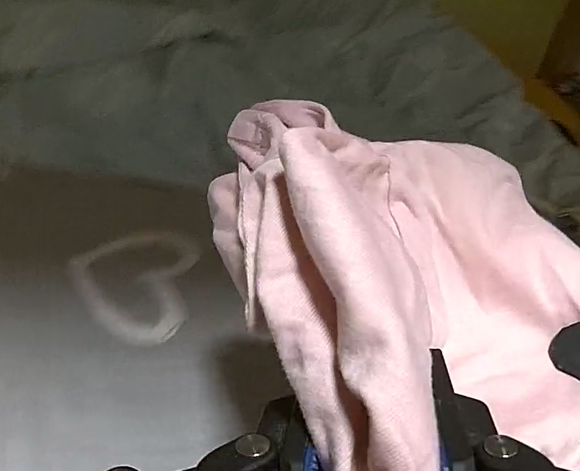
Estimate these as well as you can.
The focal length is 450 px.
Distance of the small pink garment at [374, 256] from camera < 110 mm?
yes
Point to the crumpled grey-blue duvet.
[121, 54]
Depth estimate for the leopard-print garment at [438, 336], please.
no leopard-print garment in view
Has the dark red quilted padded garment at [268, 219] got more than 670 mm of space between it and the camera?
dark red quilted padded garment not found
